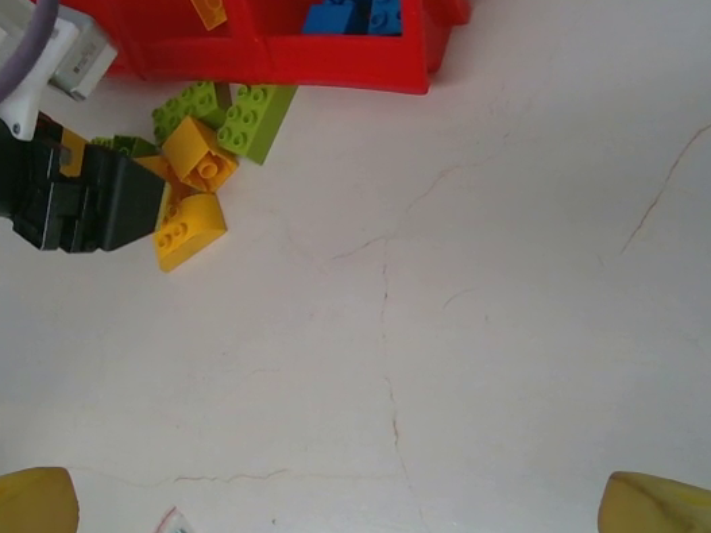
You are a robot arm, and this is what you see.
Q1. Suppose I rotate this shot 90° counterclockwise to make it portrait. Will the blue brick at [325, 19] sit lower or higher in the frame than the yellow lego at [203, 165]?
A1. higher

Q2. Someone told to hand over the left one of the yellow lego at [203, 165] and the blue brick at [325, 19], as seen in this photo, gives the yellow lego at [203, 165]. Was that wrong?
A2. no

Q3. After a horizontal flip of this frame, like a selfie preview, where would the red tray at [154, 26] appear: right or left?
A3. right

